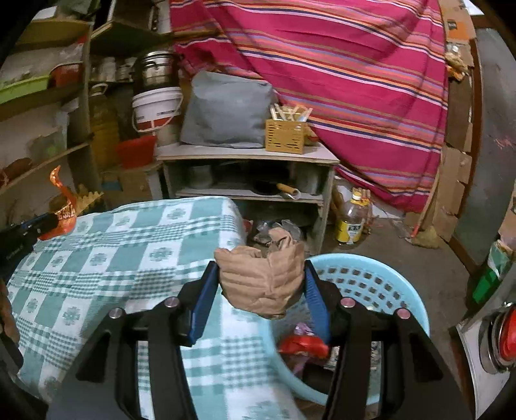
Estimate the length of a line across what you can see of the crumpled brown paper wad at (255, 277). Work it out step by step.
Actual span ≈ 4.8 cm
Opposite edges: (221, 285), (304, 267)
Span in pixels = √((304 - 221)² + (285 - 267)²) = 85 px
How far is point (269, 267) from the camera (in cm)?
10.2
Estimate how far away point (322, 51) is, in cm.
78.1
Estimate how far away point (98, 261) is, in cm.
31.1
